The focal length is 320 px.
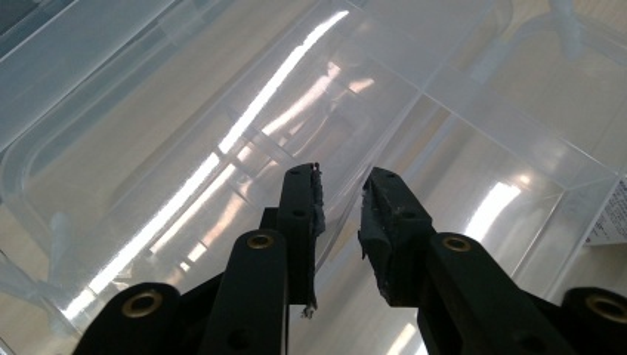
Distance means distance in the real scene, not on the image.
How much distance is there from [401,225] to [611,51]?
0.390 meters

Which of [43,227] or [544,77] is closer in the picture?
[43,227]

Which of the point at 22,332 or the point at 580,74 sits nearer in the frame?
the point at 22,332

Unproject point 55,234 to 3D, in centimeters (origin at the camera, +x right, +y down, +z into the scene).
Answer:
(-21.7, 4.8, 26.7)

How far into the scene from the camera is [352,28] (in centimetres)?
32.5

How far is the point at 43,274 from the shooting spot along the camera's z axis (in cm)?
25.8

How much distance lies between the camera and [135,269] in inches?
10.17

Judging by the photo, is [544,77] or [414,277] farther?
[544,77]

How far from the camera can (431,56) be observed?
12.42 inches

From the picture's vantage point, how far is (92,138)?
0.291 m

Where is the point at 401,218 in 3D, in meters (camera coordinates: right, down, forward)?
(0.021, 0.010, 0.077)

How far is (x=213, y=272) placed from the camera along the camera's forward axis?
0.845 ft

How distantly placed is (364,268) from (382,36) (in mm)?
227

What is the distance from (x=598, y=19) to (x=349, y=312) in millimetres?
383

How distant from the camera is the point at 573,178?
278 mm

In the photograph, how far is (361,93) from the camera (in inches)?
11.97

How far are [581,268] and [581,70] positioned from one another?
0.628ft
